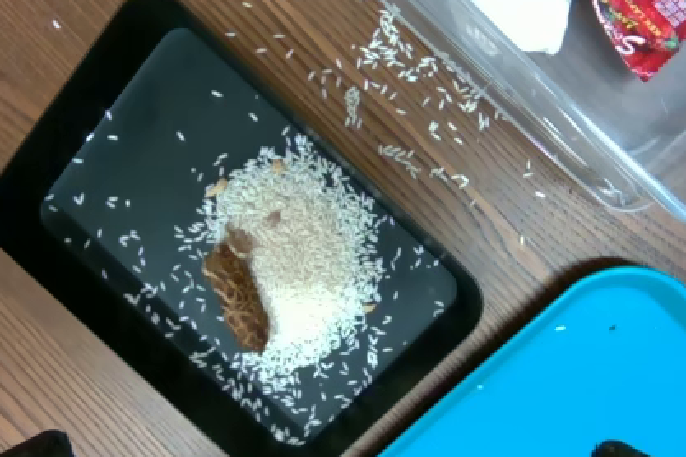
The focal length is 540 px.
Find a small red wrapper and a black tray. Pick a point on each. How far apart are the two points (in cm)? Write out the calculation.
Small red wrapper: at (655, 9), depth: about 27.7 cm
Black tray: at (137, 166), depth: about 34.5 cm
Offset in the image plane: about 30.4 cm
Depth offset = 34.5 - 27.7 = 6.8 cm
Straight-line distance = sqrt(offset in the image plane^2 + depth offset^2) = sqrt(30.4^2 + 6.8^2) = 31.2 cm
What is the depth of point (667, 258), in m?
0.321
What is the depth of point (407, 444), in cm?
35.5
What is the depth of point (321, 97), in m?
0.327
